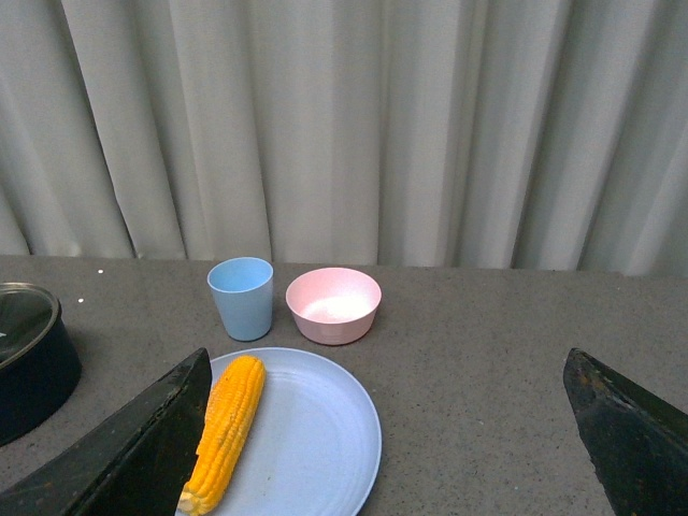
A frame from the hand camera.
Q: So which is further, the point at 344,92 or the point at 334,228?
A: the point at 334,228
Q: Tell me how far into the scene the point at 516,452 sits, measured from the camera.
A: approximately 393 millimetres
Q: Could you estimate how far the point at 24,318 is from the camera?
A: approximately 484 millimetres
Q: Verify: the point at 431,444 has smaller depth from the camera than the point at 237,203. (Y/N)
A: Y
Q: quick q: the point at 323,45 under 260 millimetres from the cam? (Y/N)
A: N
Q: Using depth, how far is the point at 237,203 from the point at 334,228?
A: approximately 152 millimetres
